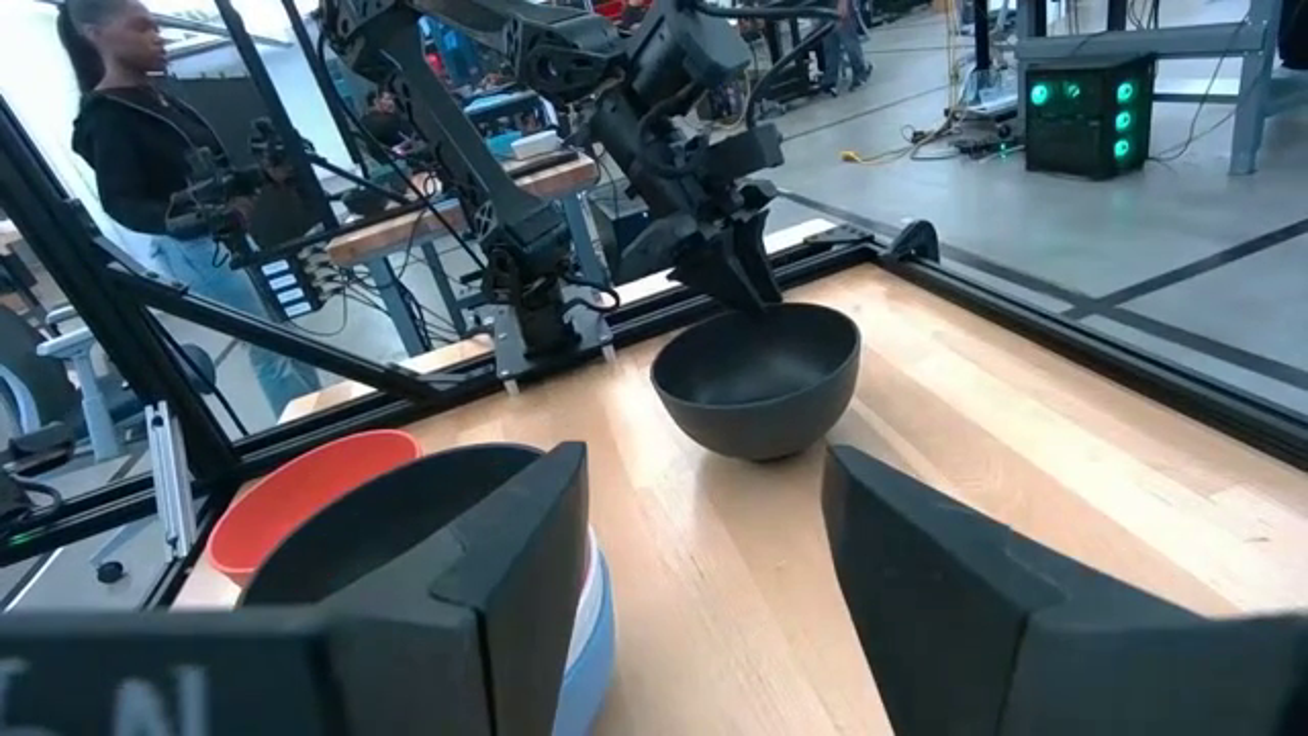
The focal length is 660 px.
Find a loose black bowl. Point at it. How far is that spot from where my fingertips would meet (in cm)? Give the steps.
Where the fingertips would meet: pixel (716, 477), depth: about 10.9 cm
Loose black bowl: pixel (755, 379), depth: about 53.7 cm
Ahead = object depth - fingertip depth = 53.7 - 10.9 = 42.8 cm
Right of the fingertips: about 7.3 cm
Down from the fingertips: about -0.7 cm
Straight-line distance = sqrt(ahead^2 + right^2 + down^2) = sqrt(42.8^2 + 7.3^2 + (-0.7)^2) = 43.4 cm
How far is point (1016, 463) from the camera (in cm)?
41.3
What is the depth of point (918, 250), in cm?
70.3
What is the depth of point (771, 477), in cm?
46.5
